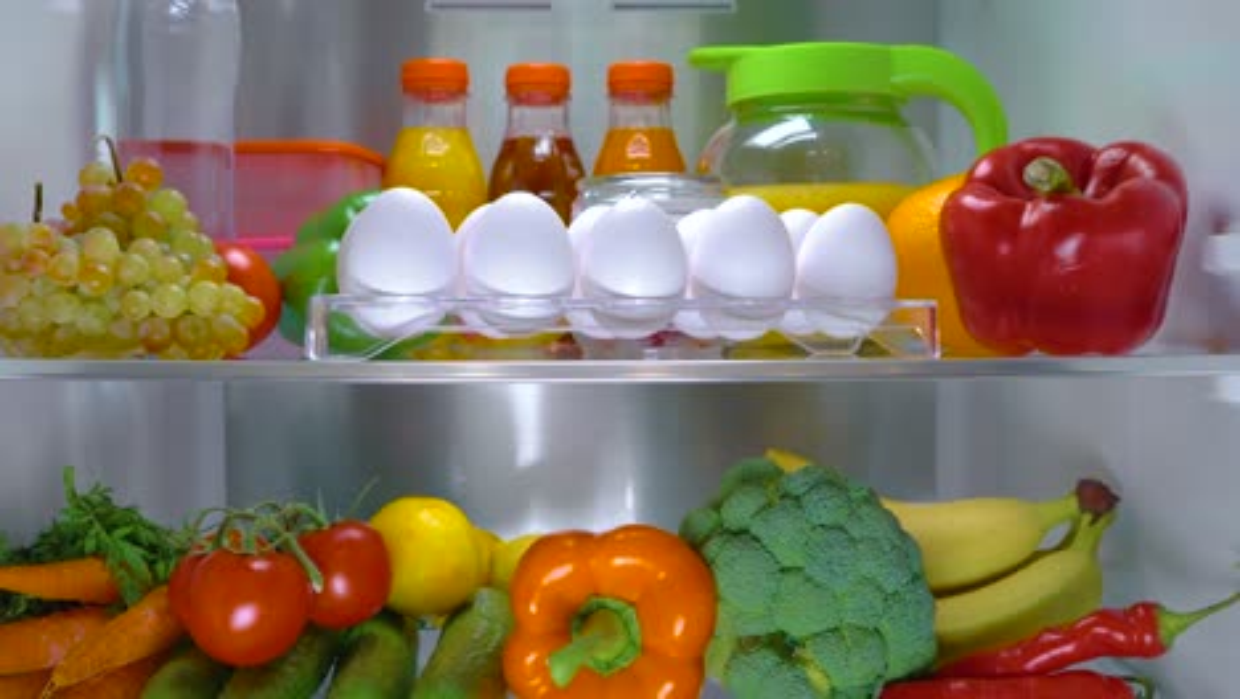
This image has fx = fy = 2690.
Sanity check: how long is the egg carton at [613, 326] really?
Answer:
Roughly 25.6cm
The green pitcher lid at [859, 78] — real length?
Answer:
Roughly 14.0cm
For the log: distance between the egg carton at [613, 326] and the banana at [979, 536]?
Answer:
Roughly 21.9cm
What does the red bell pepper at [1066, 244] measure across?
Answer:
Roughly 9.2cm
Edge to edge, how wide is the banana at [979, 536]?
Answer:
Roughly 3.7cm
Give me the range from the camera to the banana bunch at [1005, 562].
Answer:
Roughly 119.8cm
